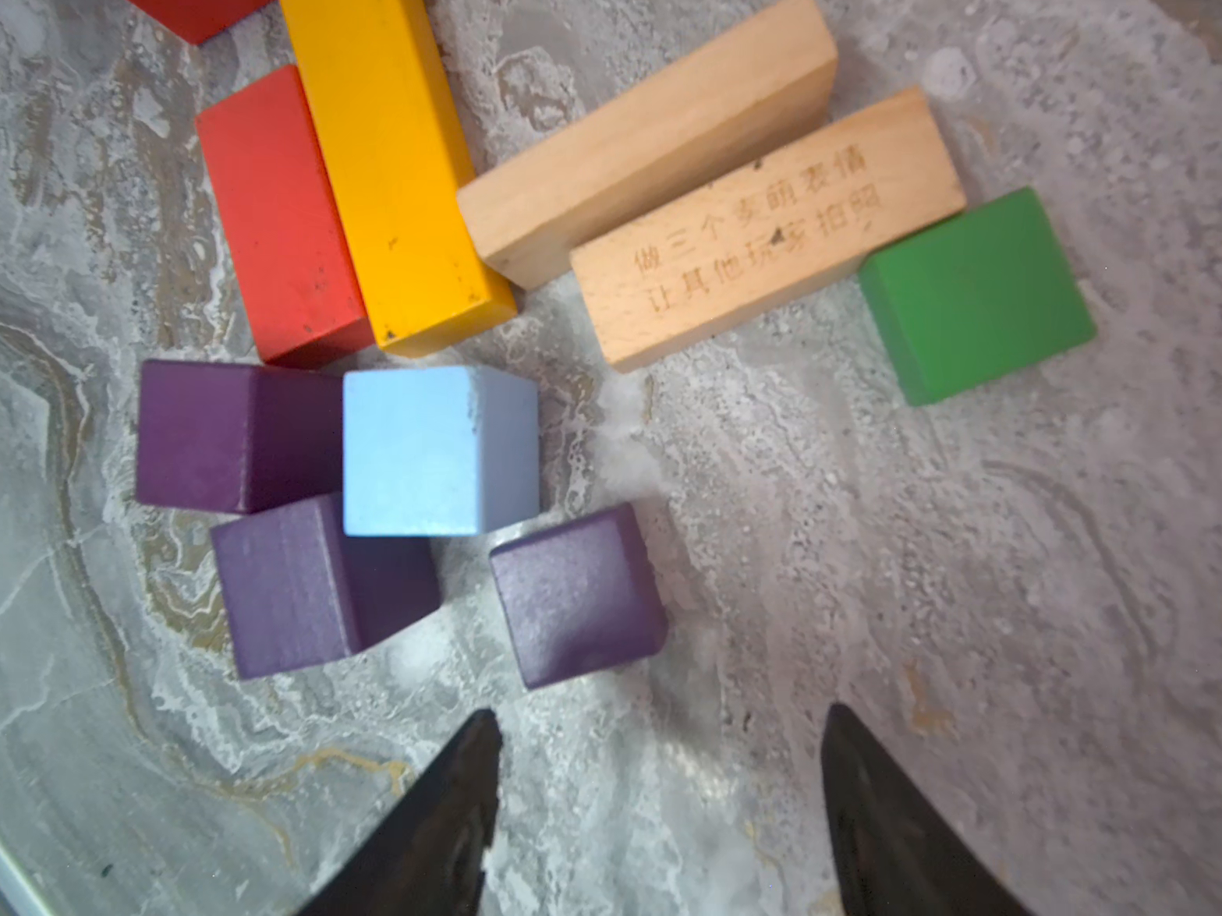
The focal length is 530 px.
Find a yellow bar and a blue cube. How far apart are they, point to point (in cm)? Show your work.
Yellow bar: pixel (391, 159), depth ≈ 11.8 cm
Blue cube: pixel (439, 452), depth ≈ 10.0 cm
Offset across the image ≈ 6.4 cm
Depth offset = 11.8 − 10.0 = 1.8 cm
Straight-line distance = √(offset across the image² + depth offset²) = √(6.4² + 1.8²) = 6.6 cm
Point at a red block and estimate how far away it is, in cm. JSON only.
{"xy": [274, 215], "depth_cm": 12.4}
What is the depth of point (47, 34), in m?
0.15
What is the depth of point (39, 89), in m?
0.15
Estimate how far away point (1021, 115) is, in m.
0.11
